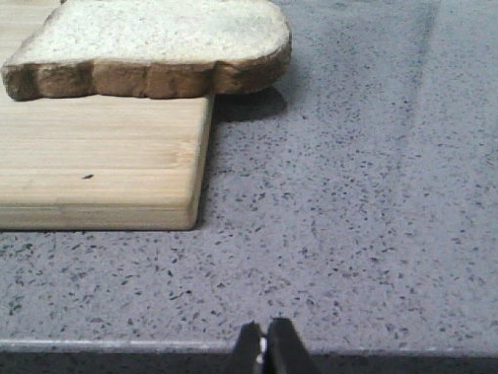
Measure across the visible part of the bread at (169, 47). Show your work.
Real size: about 13.6 cm
Endpoints: (16, 50), (290, 46)
Size in the image = sqrt((290 - 16)^2 + (50 - 46)^2) = 274 px
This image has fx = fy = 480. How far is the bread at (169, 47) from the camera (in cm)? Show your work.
Distance = focal length * real size / size in the image = 480 * 13.6 / 274 = 23.8 cm
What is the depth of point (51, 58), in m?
0.234
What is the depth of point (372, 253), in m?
0.183
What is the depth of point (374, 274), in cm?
17.5
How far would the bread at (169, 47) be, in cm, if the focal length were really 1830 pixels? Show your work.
Distance = focal length * real size / size in the image = 1830 * 13.6 / 274 = 90.8 cm
